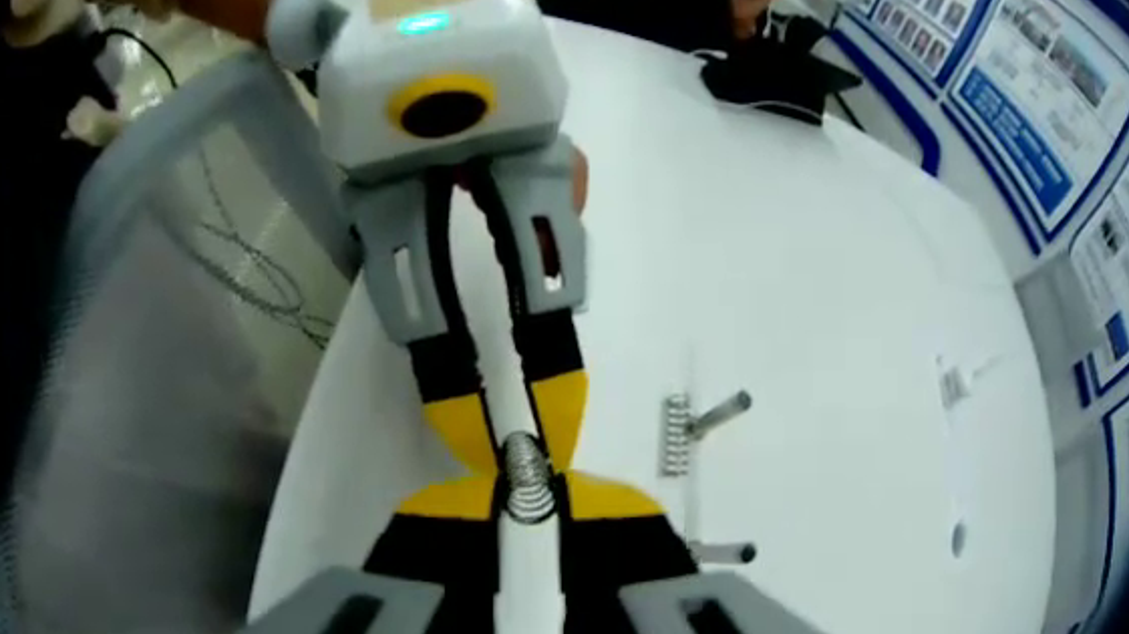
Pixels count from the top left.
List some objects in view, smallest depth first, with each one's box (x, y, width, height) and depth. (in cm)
metal rod: [688, 541, 69, 23]; 18.1 cm
metal rod: [688, 390, 65, 51]; 19.6 cm

